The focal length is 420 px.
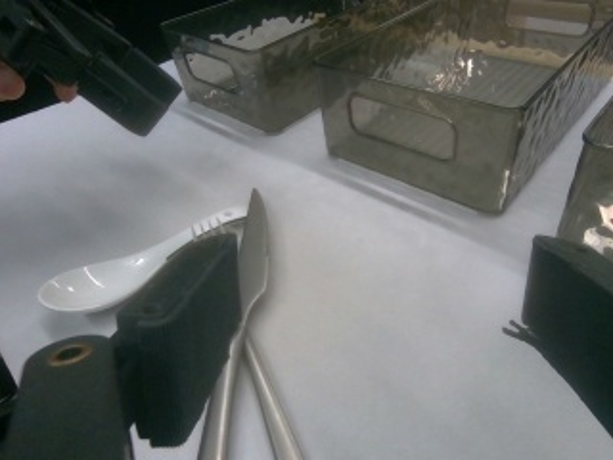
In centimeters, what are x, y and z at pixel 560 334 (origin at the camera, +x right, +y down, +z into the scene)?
(5.4, 2.2, 8.3)

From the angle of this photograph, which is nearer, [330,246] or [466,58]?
[330,246]

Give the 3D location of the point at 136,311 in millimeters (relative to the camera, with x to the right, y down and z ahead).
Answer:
(-27, 13, 68)

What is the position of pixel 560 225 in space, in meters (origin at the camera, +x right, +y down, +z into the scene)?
(0.139, -0.003, 0.216)

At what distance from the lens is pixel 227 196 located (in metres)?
0.322

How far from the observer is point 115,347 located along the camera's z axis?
0.218 ft

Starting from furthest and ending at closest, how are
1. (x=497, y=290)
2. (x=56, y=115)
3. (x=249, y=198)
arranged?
1. (x=56, y=115)
2. (x=249, y=198)
3. (x=497, y=290)

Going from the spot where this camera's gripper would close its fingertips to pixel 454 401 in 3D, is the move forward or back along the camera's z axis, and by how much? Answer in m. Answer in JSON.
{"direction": "forward", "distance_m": 0.071}

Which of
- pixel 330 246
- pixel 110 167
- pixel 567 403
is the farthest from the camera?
pixel 110 167

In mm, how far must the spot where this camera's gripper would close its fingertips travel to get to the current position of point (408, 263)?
141

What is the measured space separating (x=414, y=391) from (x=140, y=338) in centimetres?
15.5

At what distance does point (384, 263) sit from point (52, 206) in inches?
10.65

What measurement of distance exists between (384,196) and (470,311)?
0.357 ft

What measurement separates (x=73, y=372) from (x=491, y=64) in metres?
0.473

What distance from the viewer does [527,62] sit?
0.419 metres

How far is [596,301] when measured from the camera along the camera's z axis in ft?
0.239

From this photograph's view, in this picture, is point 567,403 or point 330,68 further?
point 330,68

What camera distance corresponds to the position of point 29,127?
460 mm

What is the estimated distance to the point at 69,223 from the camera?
0.328 m

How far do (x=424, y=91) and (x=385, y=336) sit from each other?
142mm

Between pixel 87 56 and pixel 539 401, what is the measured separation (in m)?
0.272

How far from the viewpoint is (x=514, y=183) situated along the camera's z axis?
25.3 centimetres

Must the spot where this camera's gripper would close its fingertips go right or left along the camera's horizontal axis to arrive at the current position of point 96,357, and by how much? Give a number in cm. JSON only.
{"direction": "left", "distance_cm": 5.0}

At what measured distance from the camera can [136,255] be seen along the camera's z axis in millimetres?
284

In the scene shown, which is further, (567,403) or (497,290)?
(497,290)

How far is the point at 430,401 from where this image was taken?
184mm

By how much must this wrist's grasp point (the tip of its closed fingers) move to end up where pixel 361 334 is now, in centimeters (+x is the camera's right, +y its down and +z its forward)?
(1.0, 4.6, 10.4)
